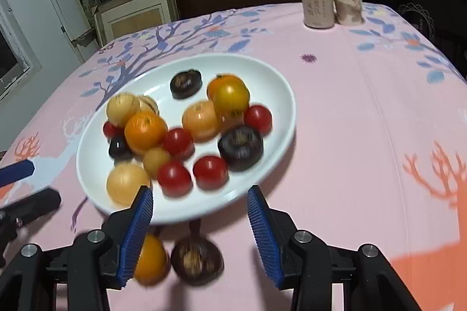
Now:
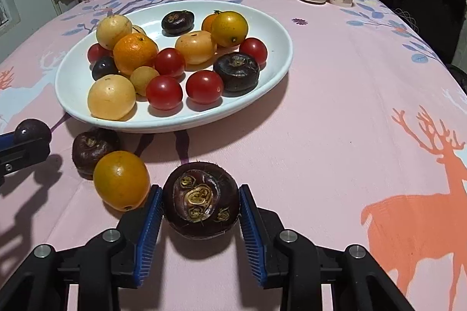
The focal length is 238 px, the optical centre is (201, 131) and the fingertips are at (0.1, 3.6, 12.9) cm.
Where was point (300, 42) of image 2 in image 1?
[308, 88]
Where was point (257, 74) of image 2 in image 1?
[261, 147]
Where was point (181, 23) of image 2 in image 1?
[189, 85]
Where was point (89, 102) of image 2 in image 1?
[108, 190]
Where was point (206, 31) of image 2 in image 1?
[210, 101]
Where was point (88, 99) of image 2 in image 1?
[107, 188]
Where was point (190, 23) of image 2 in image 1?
[198, 83]
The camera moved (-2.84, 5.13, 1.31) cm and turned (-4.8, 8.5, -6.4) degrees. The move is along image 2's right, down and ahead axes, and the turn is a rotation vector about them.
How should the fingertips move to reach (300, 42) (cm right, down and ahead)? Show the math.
Match in image 1: (308, 88)
Lens distortion: too large to triangulate
Depth by eye: about 28.0 cm
Right of the camera: about 13.1 cm
Down from the camera: about -11.8 cm
Offset = (right, down, depth) - fingertips = (13.1, -11.8, 28.0) - (0.1, 3.6, 12.9) = (13.0, -15.4, 15.1) cm
Between the fingers? no
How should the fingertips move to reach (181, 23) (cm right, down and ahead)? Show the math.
Match in image 1: (189, 85)
Lens distortion: too large to triangulate
Depth by eye: about 28.9 cm
Right of the camera: about -2.5 cm
Down from the camera: about -14.3 cm
Offset = (right, down, depth) - fingertips = (-2.5, -14.3, 28.9) - (0.1, 3.6, 12.9) = (-2.6, -17.9, 16.0) cm
Between the fingers? no
